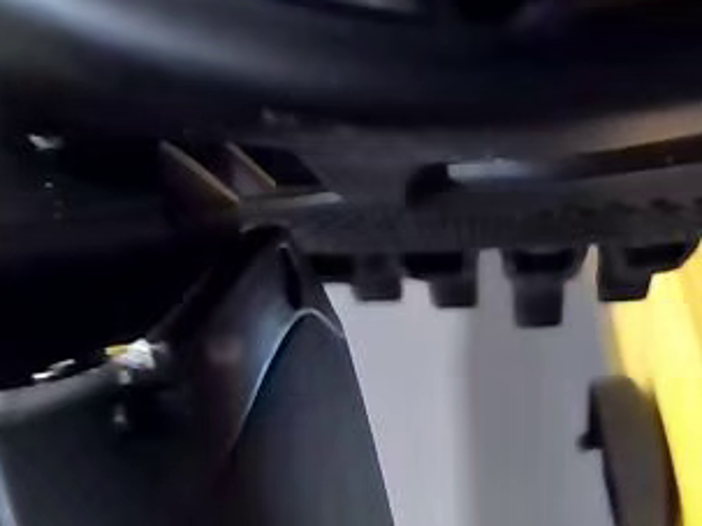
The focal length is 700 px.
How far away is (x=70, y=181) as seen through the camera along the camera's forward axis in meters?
0.070

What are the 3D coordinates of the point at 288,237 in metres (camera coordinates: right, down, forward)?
(-0.007, -0.003, 0.081)

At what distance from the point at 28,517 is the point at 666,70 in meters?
0.062

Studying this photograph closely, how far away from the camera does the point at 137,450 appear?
57 mm

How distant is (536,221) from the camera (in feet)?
0.261

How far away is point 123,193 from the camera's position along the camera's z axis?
0.070 meters

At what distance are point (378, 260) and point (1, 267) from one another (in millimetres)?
48

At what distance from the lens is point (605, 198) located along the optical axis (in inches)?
2.87

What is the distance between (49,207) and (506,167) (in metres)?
0.043

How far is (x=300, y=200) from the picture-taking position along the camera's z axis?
3.24 inches

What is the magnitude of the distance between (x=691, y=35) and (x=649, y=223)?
0.089 ft

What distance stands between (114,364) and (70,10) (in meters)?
0.027

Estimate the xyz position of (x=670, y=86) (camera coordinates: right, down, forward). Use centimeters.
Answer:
(2.6, -1.4, 5.6)

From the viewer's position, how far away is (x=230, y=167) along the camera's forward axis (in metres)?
0.080

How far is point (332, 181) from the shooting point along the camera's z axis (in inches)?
2.86

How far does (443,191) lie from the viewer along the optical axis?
73 mm

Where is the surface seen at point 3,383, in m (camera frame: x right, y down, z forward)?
(-0.033, 0.012, 0.070)

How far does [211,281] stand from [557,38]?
0.121 ft
